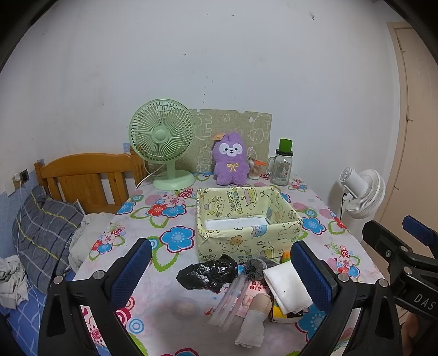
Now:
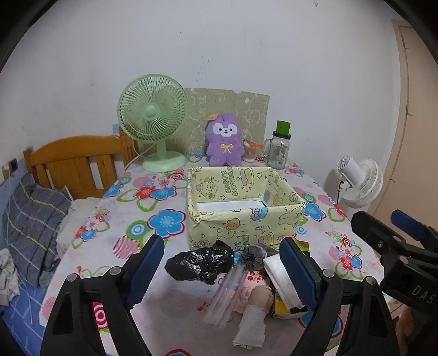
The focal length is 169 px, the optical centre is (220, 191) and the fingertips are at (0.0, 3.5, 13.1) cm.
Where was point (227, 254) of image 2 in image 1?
[231, 266]
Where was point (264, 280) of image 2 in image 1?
[264, 289]
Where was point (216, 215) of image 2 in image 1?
[222, 233]
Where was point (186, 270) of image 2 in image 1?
[195, 280]
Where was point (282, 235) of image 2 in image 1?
[282, 249]
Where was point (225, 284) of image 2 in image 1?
[229, 292]
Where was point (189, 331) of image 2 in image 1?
[197, 332]
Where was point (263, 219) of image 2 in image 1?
[263, 235]
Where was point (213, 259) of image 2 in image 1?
[219, 270]
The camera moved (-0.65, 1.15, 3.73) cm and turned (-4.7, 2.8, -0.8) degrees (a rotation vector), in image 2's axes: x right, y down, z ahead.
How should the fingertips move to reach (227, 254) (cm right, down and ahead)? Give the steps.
Match in image 1: (231, 266)
Lens distortion: small
With the camera's turn undone = (231, 266) rotated by (4.7, -2.8, 0.8) degrees = (222, 250)
Disparity in x = 222 − 227 = -5 px, too small to triangulate
Depth by eye ≈ 24.2 cm
Right of the camera ≈ 1.0 cm
Down from the camera ≈ 9.6 cm
From the fingertips = (right, down, depth) − fingertips = (1.0, 9.6, 24.2) − (0.0, 3.5, 13.1) = (1.0, 6.1, 11.1) cm
Would the fingertips close on that exact spot? no
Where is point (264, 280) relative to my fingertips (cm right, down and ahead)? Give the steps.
Match in image 1: (264, 289)
Lens distortion: too large to triangulate
Depth by eye ≈ 23.3 cm
Right of the camera ≈ 6.8 cm
Down from the camera ≈ 14.0 cm
From the fingertips = (right, down, depth) − fingertips = (6.8, 14.0, 23.3) − (0.0, 3.5, 13.1) = (6.8, 10.5, 10.2) cm
Would the fingertips close on that exact spot? no
